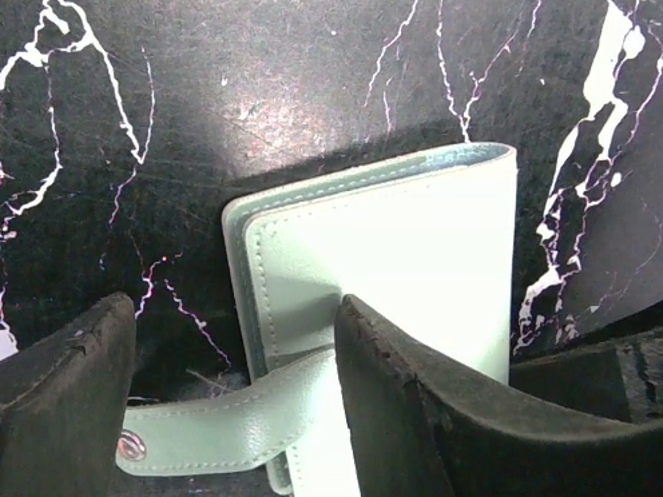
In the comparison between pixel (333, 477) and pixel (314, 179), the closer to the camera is pixel (314, 179).
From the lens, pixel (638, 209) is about eight inches away.
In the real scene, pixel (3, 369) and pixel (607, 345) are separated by seven inches, point to point.
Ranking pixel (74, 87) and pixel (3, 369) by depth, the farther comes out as pixel (74, 87).
